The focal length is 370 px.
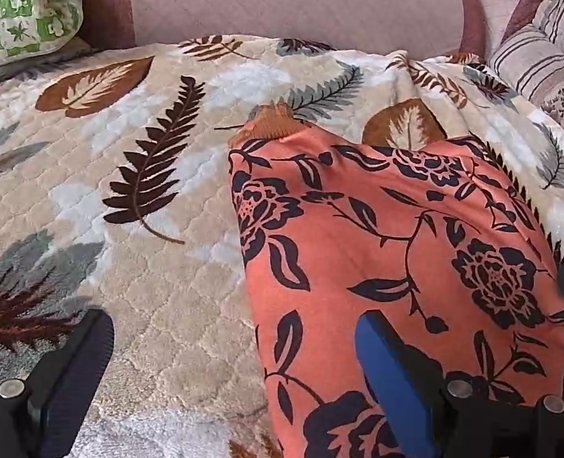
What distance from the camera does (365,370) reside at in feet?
0.349

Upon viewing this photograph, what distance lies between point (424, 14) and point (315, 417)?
0.702 m

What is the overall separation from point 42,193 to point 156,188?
0.316 ft

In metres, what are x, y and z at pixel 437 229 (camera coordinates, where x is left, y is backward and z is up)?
(-0.095, -0.209, -0.001)

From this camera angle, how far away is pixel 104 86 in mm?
368

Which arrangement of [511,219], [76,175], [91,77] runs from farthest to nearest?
[91,77] > [76,175] > [511,219]

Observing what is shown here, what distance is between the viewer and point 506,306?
0.189 m

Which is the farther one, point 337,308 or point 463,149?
point 463,149

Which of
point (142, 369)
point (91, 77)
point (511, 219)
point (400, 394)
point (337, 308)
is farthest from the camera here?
point (91, 77)

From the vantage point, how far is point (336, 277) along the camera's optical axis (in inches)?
6.66

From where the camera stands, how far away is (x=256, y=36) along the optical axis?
517mm

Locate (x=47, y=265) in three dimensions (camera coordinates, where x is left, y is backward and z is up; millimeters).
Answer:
(155, -208, -26)

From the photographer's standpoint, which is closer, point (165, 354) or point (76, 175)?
point (165, 354)

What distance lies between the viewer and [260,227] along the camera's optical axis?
20.1 centimetres

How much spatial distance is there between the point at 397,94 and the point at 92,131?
14.44 inches

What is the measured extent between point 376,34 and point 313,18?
0.122m

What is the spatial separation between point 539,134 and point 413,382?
579 millimetres

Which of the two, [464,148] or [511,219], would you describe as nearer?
[511,219]

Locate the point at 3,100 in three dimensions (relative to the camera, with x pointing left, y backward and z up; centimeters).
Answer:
(32.2, -31.9, 15.2)

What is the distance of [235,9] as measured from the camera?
1.617ft

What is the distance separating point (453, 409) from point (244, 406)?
13.0cm

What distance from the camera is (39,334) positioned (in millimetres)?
176

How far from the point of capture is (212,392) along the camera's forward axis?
0.583 ft
